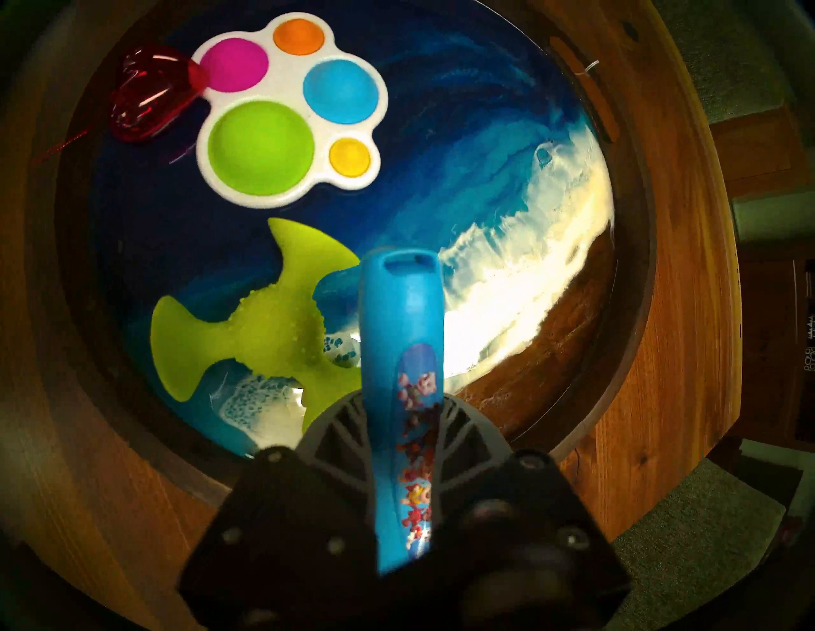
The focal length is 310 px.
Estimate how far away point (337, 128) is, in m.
0.181
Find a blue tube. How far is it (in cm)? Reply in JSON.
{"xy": [392, 351], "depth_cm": 10.3}
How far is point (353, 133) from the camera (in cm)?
18.5
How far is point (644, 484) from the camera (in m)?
0.319
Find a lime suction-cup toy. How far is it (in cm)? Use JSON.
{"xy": [272, 334], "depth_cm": 14.3}
